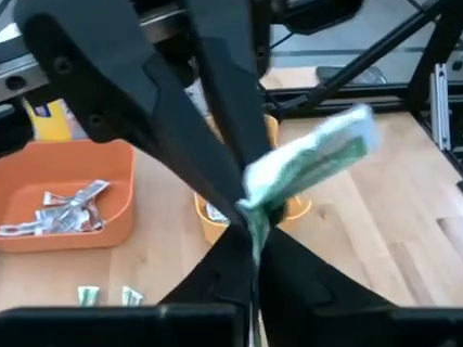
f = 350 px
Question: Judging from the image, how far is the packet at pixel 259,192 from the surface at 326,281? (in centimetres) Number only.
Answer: 2.7

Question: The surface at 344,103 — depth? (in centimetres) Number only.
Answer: 68.1

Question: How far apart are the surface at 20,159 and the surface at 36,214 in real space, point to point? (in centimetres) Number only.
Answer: 8.1

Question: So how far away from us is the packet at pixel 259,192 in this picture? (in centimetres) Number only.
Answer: 8.5

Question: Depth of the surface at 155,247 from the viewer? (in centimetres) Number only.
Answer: 46.7

